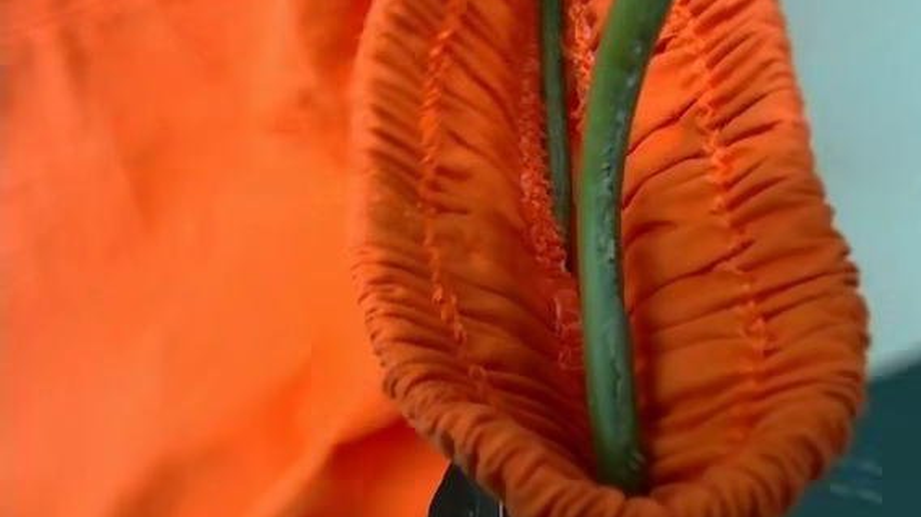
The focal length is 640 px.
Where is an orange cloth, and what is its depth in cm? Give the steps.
Location: (743, 302)
Endpoints: (380, 355), (830, 220)
Size in the image = √((830 - 380)² + (355 - 220)²) = 470 px
Actual size ≈ 5.0 cm
Distance from the camera = focal length × actual size / size in the image = 640 × 5.0 / 470 = 6.8 cm
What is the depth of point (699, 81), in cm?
7.7
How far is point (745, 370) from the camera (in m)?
0.069
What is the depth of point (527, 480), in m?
0.061
